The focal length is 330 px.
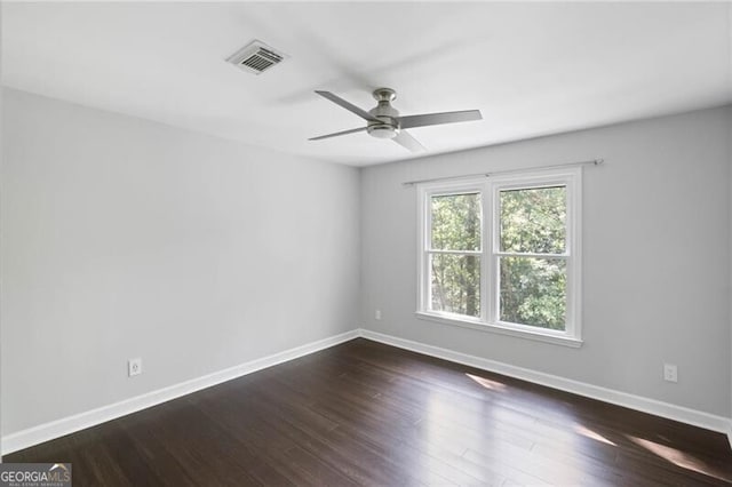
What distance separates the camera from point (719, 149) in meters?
2.53

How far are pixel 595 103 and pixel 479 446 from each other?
2628 mm

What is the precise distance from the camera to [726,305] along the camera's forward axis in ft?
8.25

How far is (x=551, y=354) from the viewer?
3.29m

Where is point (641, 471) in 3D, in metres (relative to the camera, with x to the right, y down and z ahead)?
(1.71, 1.42, 2.08)

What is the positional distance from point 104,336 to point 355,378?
2217mm

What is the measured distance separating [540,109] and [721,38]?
103 centimetres

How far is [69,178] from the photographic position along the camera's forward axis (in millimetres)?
2494

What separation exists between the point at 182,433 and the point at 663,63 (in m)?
3.95

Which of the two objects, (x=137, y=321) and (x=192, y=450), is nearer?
(x=192, y=450)

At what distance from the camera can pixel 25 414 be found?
2.31 m

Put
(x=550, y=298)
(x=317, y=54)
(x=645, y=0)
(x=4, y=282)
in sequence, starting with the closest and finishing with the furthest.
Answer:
(x=645, y=0), (x=317, y=54), (x=4, y=282), (x=550, y=298)

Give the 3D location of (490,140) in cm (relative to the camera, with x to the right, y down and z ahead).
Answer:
(128, -107, 345)

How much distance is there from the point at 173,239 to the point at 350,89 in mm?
2077

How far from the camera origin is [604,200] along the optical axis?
3008 mm

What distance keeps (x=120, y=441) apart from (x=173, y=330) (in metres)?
0.92

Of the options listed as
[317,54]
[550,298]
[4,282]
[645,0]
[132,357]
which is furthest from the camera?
[550,298]

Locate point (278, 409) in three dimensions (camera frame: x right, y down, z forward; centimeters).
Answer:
(-74, 140, 282)

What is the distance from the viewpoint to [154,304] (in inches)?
116

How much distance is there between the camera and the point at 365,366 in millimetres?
3781

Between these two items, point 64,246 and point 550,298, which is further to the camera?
point 550,298

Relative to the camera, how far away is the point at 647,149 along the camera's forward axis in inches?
110

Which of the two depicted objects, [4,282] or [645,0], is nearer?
[645,0]
